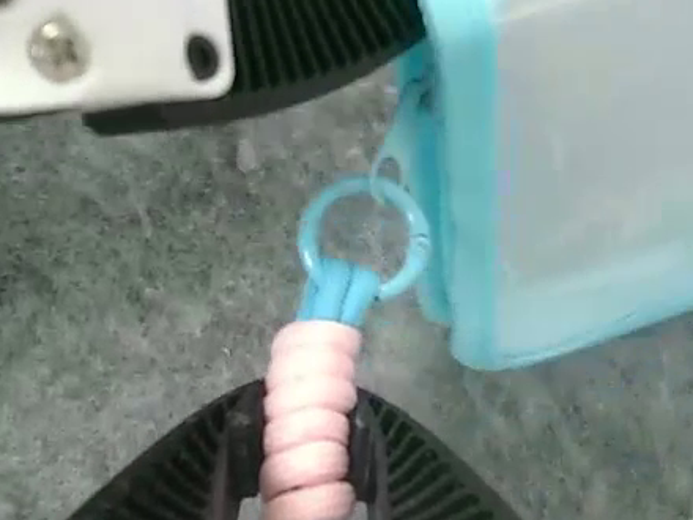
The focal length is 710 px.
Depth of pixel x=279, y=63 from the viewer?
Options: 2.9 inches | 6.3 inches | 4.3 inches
4.3 inches

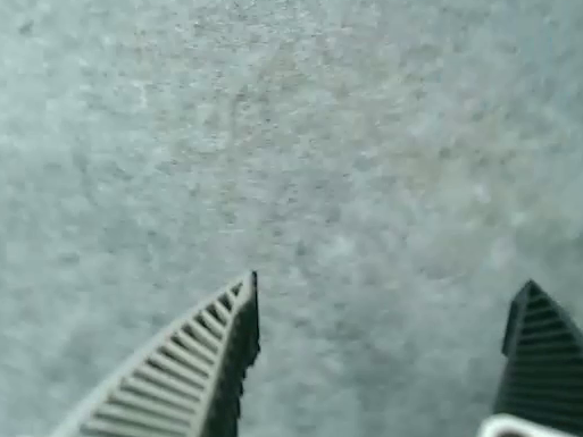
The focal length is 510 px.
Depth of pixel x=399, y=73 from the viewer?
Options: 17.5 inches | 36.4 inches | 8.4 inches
8.4 inches

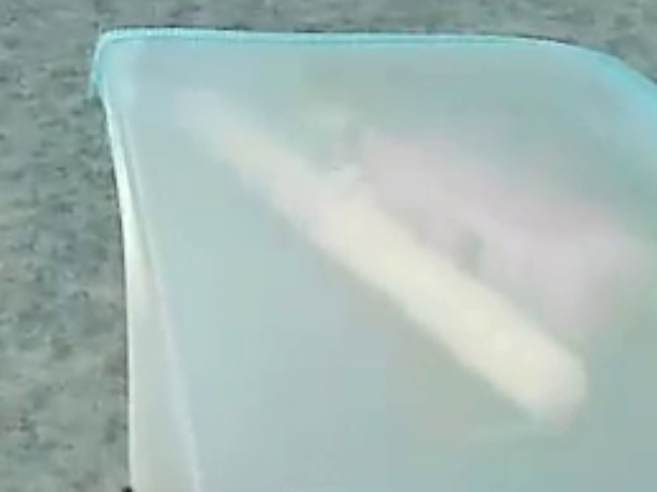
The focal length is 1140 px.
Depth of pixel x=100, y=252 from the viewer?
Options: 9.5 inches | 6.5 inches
9.5 inches

